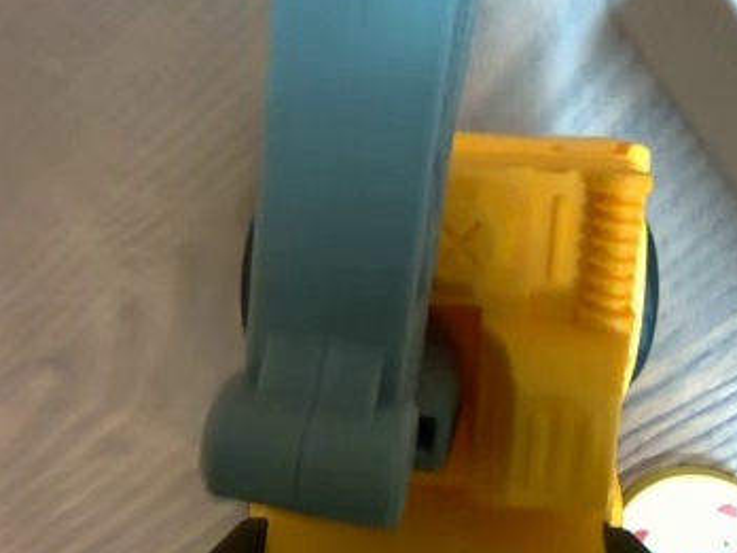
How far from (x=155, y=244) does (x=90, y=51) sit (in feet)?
0.199

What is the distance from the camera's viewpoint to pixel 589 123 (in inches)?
7.68

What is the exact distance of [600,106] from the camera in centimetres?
19.3

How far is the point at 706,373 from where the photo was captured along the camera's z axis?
204 millimetres

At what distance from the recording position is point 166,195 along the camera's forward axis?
0.743 ft

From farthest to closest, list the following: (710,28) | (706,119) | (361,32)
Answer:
(706,119), (710,28), (361,32)

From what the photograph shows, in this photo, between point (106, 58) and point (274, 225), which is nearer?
point (274, 225)

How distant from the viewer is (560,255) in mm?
80

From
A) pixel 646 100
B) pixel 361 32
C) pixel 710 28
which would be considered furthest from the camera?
pixel 646 100

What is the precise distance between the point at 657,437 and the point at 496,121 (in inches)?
4.43

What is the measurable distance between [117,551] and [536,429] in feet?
0.775

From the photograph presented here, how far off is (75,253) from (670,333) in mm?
194

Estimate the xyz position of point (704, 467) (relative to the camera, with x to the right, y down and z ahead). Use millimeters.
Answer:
(109, 62, 211)

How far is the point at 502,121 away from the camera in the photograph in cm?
20.0

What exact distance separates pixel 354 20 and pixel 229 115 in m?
0.161

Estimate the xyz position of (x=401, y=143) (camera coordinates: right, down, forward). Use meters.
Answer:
(0.003, -0.012, 0.064)

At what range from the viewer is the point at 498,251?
8.1 centimetres

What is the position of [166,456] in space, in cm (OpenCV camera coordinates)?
(-7.1, 6.4, 25.0)

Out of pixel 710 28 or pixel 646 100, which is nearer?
pixel 710 28

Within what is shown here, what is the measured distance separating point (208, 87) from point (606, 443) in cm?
17.6

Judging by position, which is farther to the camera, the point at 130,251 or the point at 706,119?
the point at 130,251

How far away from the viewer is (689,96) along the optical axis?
166 millimetres

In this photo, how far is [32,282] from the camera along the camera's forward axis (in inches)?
9.60
